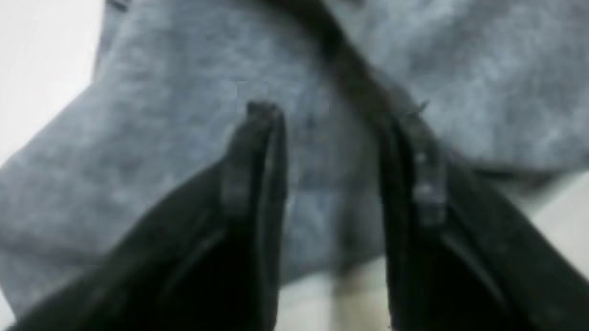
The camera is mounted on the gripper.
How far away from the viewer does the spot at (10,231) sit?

6 inches

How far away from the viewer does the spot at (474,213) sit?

3 inches

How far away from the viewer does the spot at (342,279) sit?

7 inches

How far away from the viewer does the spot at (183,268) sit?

3 inches

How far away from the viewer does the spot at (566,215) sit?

8 inches

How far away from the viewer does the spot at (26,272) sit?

6 inches

